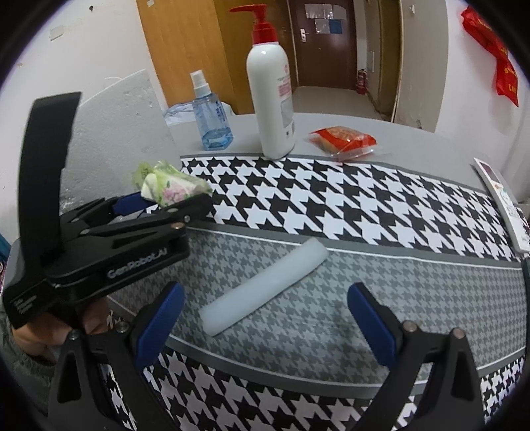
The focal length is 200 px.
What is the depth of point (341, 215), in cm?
18.3
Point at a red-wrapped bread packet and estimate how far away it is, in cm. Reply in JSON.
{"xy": [344, 144], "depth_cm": 22.3}
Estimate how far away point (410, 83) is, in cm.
96.6
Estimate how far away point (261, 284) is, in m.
0.141
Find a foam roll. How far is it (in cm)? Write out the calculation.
Position in the image: (243, 300)
Endpoints: (256, 275), (271, 299)
Apparent size = √((271 - 256)² + (299 - 275)²) = 28 px
Actual size ≈ 2.0 cm
Depth = focal length × actual size / apparent size = 200 × 2.0 / 28 = 14.3 cm
